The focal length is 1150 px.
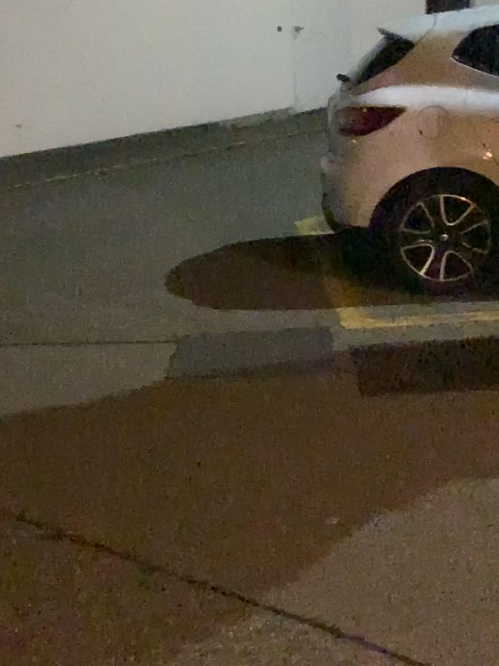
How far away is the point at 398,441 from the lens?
3.84 metres

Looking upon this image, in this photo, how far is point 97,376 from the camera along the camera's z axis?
4627mm

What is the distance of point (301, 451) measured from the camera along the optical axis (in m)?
3.81

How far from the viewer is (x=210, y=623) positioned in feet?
9.31

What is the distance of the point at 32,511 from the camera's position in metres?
3.52

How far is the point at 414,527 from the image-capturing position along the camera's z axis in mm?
3243

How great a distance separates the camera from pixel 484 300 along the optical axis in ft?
16.3

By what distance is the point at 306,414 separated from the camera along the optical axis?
13.5 ft
